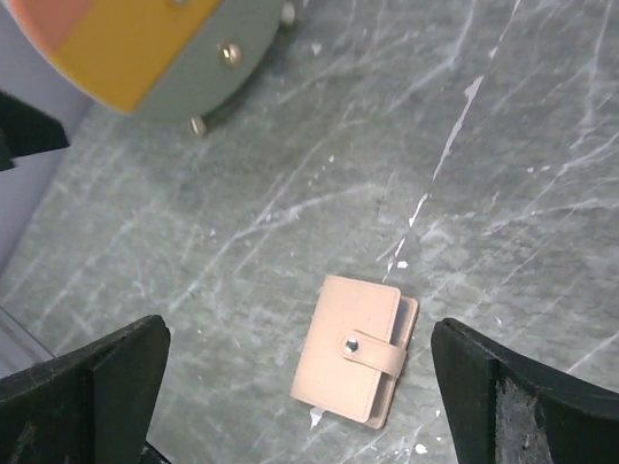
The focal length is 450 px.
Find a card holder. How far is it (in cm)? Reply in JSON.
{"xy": [351, 358], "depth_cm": 34.8}
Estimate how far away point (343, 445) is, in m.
0.35
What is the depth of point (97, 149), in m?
0.59
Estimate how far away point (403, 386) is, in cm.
34.6
